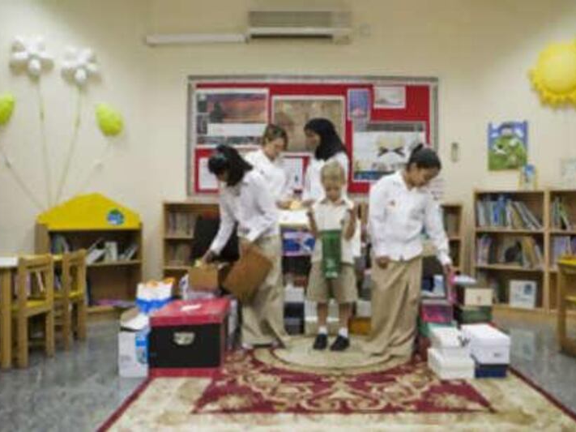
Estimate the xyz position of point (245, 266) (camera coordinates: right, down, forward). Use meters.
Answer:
(-0.29, 0.34, 3.86)

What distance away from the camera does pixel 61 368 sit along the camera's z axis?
367cm

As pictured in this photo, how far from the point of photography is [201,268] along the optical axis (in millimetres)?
4185

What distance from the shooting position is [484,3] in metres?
5.92

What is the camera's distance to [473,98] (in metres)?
6.00

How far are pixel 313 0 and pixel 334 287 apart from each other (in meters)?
3.44

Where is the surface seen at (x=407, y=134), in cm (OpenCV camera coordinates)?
(125, -85, 601)

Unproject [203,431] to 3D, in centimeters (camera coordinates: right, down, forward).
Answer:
(-37, 94, 253)

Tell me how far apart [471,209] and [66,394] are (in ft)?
14.0

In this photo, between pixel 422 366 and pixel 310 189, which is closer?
pixel 422 366

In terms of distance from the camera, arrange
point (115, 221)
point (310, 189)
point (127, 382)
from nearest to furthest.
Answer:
point (127, 382), point (310, 189), point (115, 221)

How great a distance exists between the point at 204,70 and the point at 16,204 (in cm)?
227

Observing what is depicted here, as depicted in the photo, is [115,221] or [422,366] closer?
[422,366]

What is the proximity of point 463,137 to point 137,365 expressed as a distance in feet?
13.5

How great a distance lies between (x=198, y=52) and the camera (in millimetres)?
6095

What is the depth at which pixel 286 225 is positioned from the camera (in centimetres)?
441

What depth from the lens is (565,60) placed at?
5475 millimetres

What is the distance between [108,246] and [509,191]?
3886 millimetres

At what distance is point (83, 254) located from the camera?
4.56 meters

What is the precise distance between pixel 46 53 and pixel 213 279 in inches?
113

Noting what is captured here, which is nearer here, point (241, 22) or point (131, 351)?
point (131, 351)

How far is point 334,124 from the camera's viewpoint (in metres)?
6.00

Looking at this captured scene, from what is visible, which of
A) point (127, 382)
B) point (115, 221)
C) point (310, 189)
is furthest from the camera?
point (115, 221)
